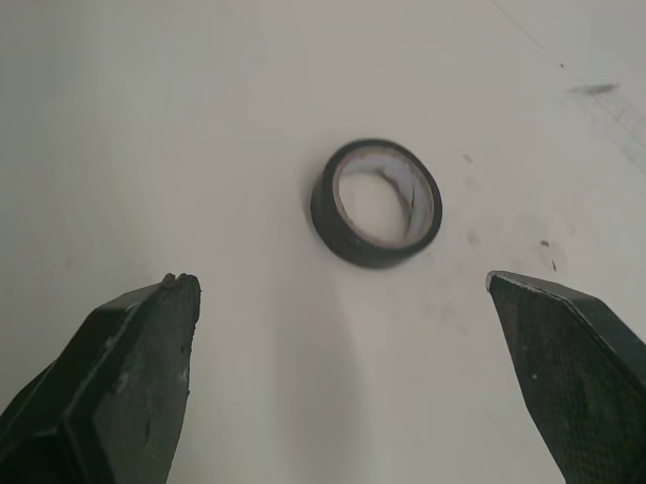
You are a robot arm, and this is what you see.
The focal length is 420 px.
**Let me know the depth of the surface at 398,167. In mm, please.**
It's roughly 168 mm from the lens.

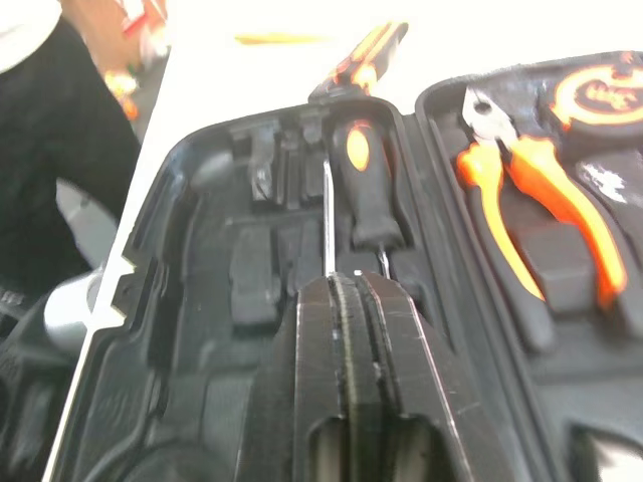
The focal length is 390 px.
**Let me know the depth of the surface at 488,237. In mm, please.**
It's roughly 155 mm from the lens.

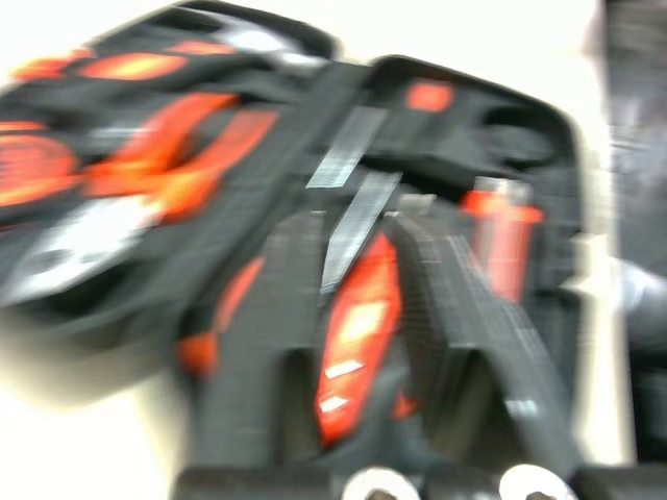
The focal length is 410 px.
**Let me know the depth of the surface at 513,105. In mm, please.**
It's roughly 269 mm from the lens.

